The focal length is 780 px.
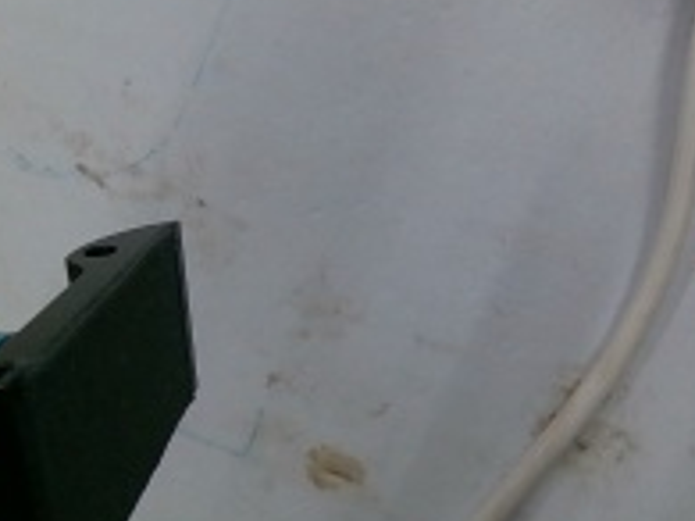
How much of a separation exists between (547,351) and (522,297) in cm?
1.5

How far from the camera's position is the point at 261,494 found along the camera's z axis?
21.0cm

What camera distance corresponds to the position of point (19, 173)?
0.229 meters

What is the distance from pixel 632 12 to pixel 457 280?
0.085 metres

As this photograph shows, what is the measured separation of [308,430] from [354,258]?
0.047 metres

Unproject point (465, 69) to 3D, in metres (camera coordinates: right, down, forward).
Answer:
(0.032, -0.051, 0.206)

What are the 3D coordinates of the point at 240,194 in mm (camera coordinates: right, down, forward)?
(-29, -18, 216)

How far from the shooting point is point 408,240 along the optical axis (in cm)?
20.7

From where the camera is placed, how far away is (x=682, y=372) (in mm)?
191

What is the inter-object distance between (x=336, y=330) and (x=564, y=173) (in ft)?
0.241

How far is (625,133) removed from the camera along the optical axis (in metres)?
0.197

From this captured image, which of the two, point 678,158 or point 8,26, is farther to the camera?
point 8,26

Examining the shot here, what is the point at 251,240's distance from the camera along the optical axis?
0.215m

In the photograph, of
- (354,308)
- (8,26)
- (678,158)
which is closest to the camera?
(678,158)

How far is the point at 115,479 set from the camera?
87 millimetres

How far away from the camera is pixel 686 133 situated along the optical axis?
0.187m

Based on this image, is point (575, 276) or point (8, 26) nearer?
point (575, 276)
